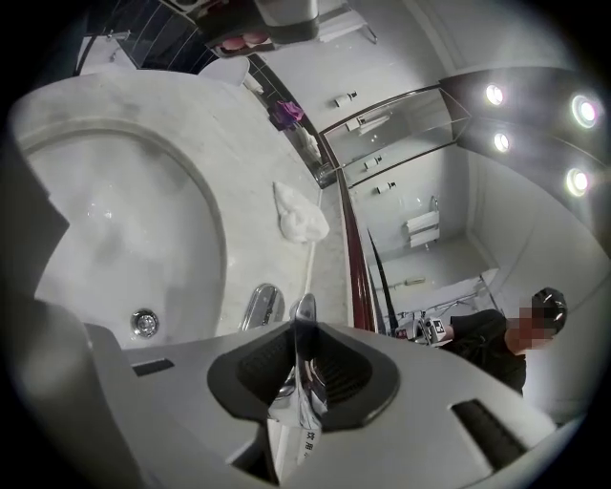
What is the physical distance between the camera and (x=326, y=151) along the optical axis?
0.854m

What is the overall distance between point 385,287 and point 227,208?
1.798 m

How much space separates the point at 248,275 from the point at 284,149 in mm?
501

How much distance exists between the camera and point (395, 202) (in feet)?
3.963

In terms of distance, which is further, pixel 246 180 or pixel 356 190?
pixel 356 190

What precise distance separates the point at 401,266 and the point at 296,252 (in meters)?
1.716

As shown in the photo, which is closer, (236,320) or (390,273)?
(236,320)

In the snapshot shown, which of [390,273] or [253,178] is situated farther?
[390,273]

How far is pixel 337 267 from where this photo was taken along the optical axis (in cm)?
30.4

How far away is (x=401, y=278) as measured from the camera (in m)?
1.483

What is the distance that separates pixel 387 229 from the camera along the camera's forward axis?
1.420 metres

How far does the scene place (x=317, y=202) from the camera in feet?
1.935

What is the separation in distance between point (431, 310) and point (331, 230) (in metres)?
2.036

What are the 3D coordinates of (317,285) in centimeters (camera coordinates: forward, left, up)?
(30.3, -2.4, -8.2)

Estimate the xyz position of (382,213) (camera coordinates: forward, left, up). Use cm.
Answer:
(131.3, -75.3, 33.2)

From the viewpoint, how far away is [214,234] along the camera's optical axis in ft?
0.583

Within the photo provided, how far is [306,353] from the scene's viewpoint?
0.093 metres
